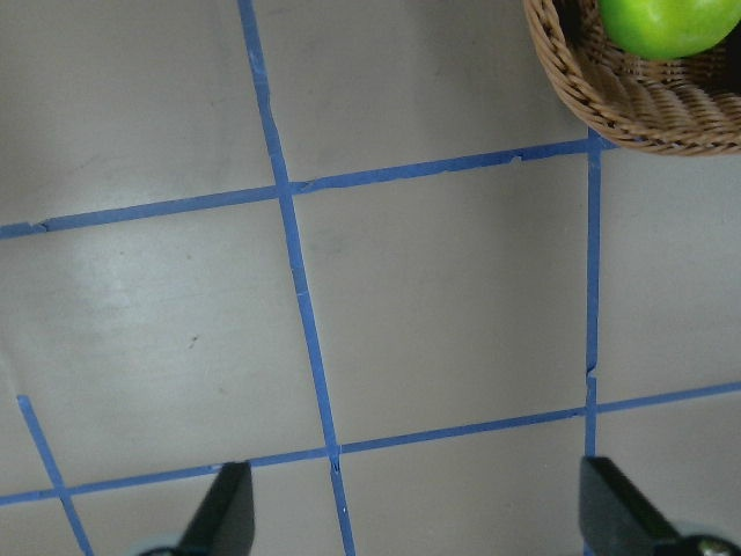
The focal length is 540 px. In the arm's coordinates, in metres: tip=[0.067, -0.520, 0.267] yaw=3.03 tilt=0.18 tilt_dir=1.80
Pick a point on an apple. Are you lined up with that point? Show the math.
Apple: at (654, 29)
Where the gripper would land: (366, 254)
Offset right in the image ≈ 0.173 m
Offset up in the image ≈ 0.150 m
Image right, in the arm's axes = (cos(yaw), sin(yaw)) = (cos(3.03), sin(3.03)) = (-0.994, 0.111)
Image up, in the arm's axes = (-sin(yaw), cos(yaw)) = (-0.111, -0.994)
Move = offset right × image right + offset up × image up = 0.173 × (-0.994, 0.111) + 0.150 × (-0.111, -0.994) = (-0.189, -0.130) m
New position = tip + move = (0.067, -0.520) + (-0.189, -0.130) = (-0.122, -0.650) m
Distance to move = √((-0.189)² + (-0.130)²) = 0.229 m
Lined up (within 0.02 m)? 0.229 ≥ 0.02, so no
